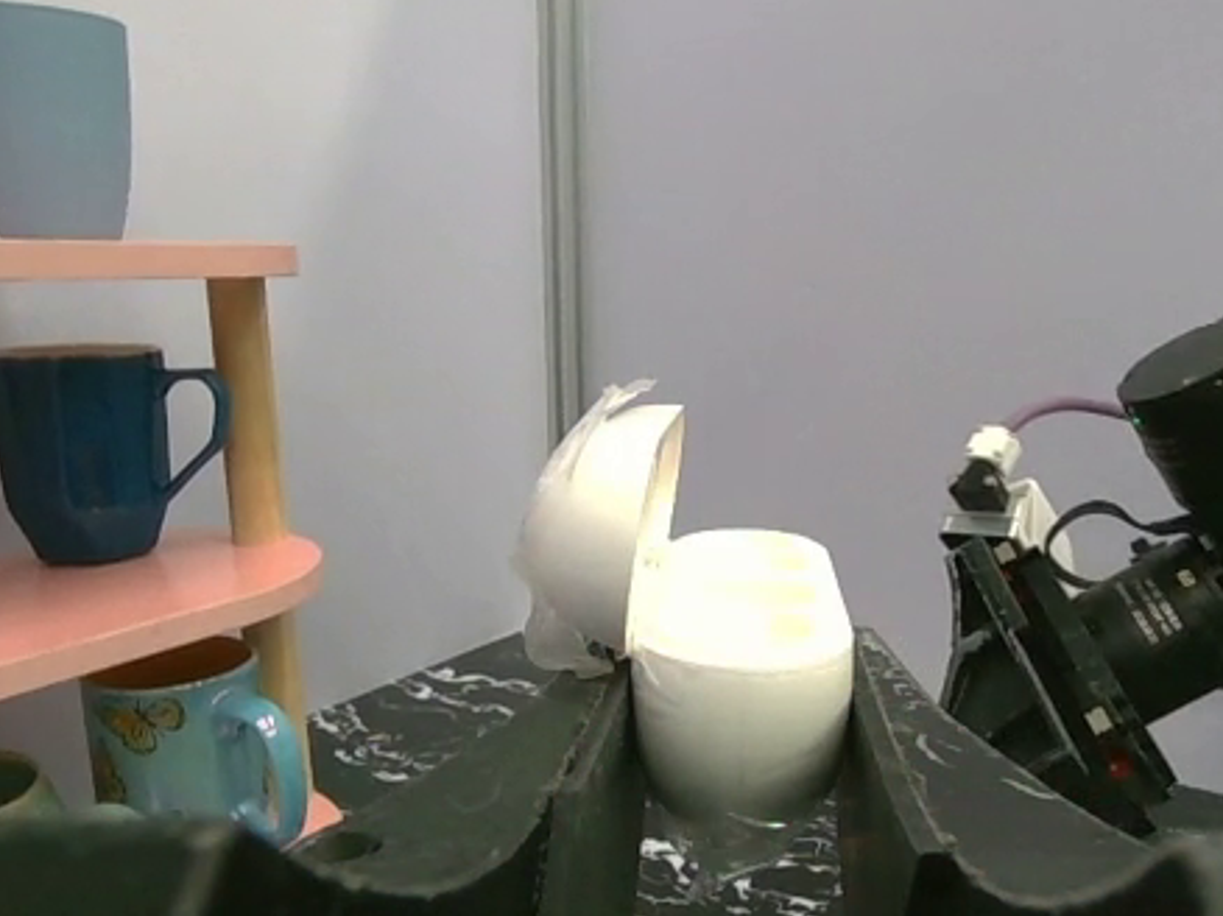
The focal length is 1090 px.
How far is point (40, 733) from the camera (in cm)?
65.0
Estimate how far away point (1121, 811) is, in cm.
39.6
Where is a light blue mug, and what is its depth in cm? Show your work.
Position in the image: (185, 738)
Edge pixels: (93, 762), (298, 733)
Size in the image = sqrt((298 - 93)^2 + (762 - 733)^2) = 207 px
True size ≈ 10.6 cm
Depth = focal length * true size / size in the image = 1090 * 10.6 / 207 = 55.8 cm
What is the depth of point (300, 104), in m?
0.782
